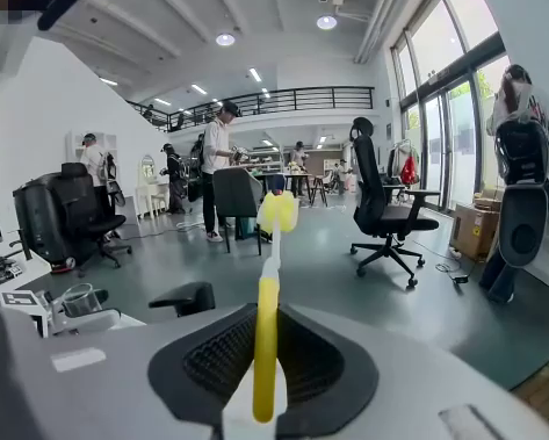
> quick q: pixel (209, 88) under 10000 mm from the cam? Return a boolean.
true
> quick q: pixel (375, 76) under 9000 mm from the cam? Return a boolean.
true
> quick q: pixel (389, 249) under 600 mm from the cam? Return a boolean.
false
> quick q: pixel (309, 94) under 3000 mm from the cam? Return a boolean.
false
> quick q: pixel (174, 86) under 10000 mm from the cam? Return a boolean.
true
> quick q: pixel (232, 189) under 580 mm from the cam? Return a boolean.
false
